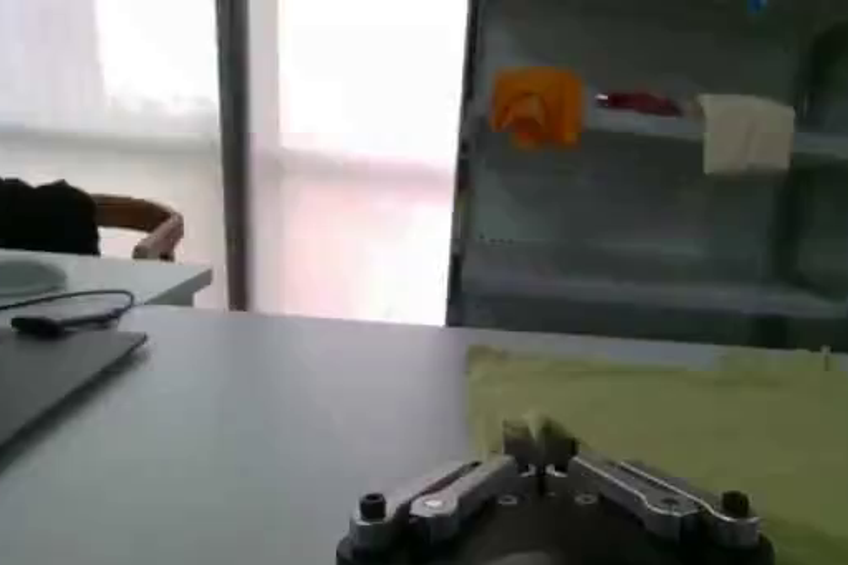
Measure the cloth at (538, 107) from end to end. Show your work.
Actual size ≈ 17.9 cm
Edge pixels: (492, 107), (582, 107)
Apparent size = 582 - 492 = 90 px
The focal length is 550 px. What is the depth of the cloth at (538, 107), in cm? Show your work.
Distance from the camera = focal length × actual size / apparent size = 550 × 17.9 / 90 = 109.4 cm
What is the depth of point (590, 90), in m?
1.433
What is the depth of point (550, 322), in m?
1.567
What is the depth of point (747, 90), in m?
1.484
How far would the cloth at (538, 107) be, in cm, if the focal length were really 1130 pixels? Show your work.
Distance from the camera = focal length × actual size / apparent size = 1130 × 17.9 / 90 = 224.7 cm
